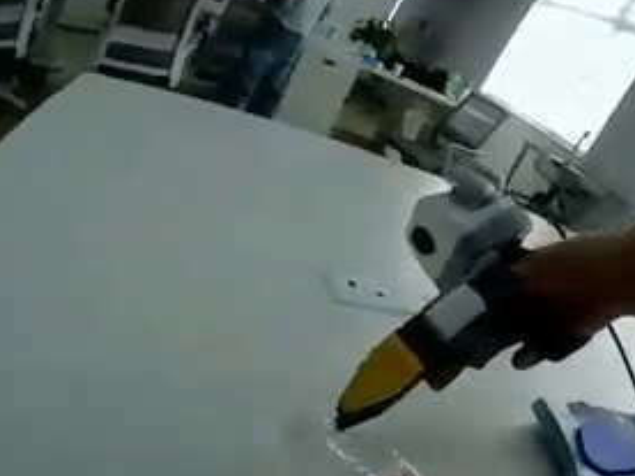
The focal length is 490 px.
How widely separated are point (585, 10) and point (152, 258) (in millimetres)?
4371

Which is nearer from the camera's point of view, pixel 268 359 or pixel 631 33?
pixel 268 359

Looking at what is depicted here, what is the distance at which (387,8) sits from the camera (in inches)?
225.65

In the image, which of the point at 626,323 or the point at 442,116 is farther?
the point at 442,116

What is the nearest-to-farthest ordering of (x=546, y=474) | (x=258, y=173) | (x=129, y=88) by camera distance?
1. (x=546, y=474)
2. (x=258, y=173)
3. (x=129, y=88)

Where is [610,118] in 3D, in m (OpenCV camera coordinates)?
(1.985, -0.942, 2.926)

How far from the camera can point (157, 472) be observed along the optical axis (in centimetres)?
26.1

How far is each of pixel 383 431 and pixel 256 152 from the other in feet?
1.84

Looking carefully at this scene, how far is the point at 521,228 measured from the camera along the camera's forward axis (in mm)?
305

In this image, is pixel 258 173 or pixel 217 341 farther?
pixel 258 173

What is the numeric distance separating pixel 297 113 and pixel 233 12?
84.5 cm

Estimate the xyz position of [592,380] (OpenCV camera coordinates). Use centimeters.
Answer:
(35.7, 18.5, 54.1)

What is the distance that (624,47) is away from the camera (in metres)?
3.01

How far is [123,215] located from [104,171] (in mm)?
107

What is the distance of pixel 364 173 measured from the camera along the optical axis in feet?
3.05

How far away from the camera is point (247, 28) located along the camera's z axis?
102.36 inches

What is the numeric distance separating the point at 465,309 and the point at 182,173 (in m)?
0.47

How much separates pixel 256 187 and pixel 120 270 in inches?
11.46

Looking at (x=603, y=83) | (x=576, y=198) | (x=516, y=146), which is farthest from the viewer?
(x=516, y=146)

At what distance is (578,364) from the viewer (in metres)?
0.57

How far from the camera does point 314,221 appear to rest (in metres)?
0.65

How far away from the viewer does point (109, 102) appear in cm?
78.8

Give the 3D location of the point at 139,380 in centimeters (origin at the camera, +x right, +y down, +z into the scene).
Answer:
(-13.2, 9.1, 31.9)
